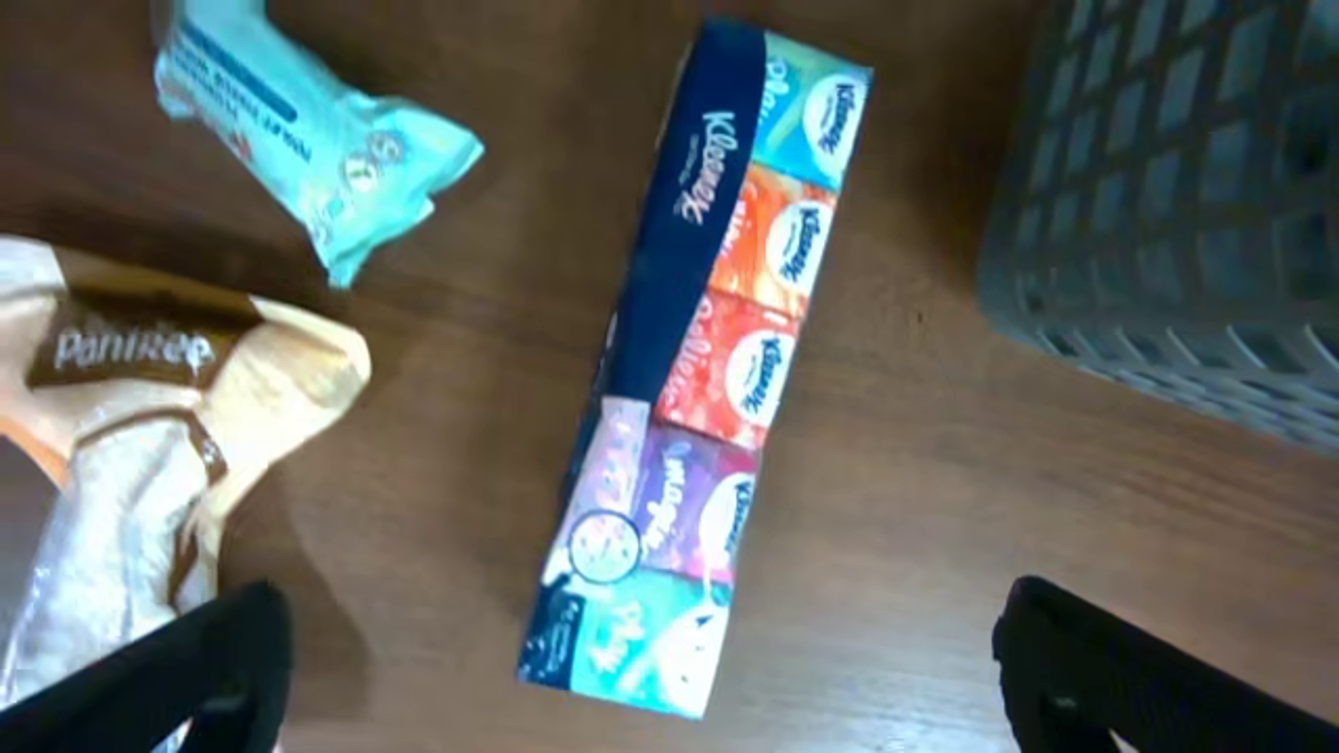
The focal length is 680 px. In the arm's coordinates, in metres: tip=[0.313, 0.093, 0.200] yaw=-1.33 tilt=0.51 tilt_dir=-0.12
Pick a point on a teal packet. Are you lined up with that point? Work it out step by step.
Teal packet: at (304, 137)
Spot straight below the gripper: (584, 476)
Error right in the picture ≈ -0.100 m
Error up in the picture ≈ 0.120 m
Picture right, in the arm's axes = (cos(yaw), sin(yaw)) = (cos(-1.33), sin(-1.33)) = (0.238, -0.971)
Picture up, in the arm's axes = (-sin(yaw), cos(yaw)) = (0.971, 0.238)
Move = error right × picture right + error up × picture up = -0.100 × (0.238, -0.971) + 0.120 × (0.971, 0.238) = (0.093, 0.126) m
Target = tip + move = (0.313, 0.093) + (0.093, 0.126) = (0.406, 0.219) m
Distance to move = √(0.093² + 0.126²) = 0.157 m
Lined up (within 0.02 m)? 0.157 ≥ 0.02, so no
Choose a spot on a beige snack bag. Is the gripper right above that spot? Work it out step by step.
Beige snack bag: at (145, 438)
Spot straight below the gripper: (584, 476)
Error right in the picture ≈ -0.150 m
Error up in the picture ≈ 0.013 m
Picture right, in the arm's axes = (cos(yaw), sin(yaw)) = (cos(-1.33), sin(-1.33)) = (0.238, -0.971)
Picture up, in the arm's axes = (-sin(yaw), cos(yaw)) = (0.971, 0.238)
Move = error right × picture right + error up × picture up = -0.150 × (0.238, -0.971) + 0.013 × (0.971, 0.238) = (-0.023, 0.149) m
Target = tip + move = (0.313, 0.093) + (-0.023, 0.149) = (0.290, 0.242) m
Distance to move = √((-0.023)² + 0.149²) = 0.151 m
Lined up (within 0.02 m)? 0.151 ≥ 0.02, so no
